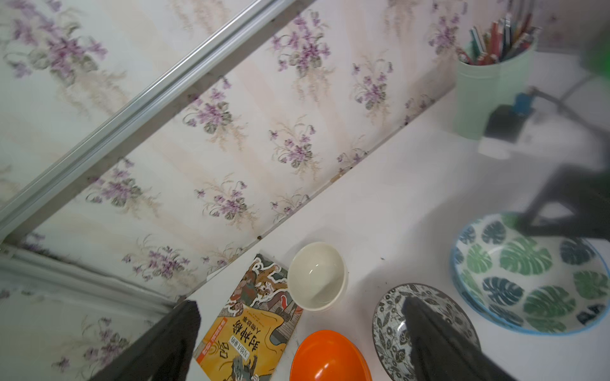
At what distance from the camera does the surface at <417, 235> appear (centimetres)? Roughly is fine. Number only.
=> 40
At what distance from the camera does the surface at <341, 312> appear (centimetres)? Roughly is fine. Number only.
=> 39
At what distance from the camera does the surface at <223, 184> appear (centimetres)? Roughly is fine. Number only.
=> 50
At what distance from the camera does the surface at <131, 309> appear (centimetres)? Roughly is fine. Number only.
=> 53
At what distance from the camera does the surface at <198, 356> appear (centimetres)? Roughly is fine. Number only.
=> 44
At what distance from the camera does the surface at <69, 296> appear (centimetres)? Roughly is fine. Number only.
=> 44
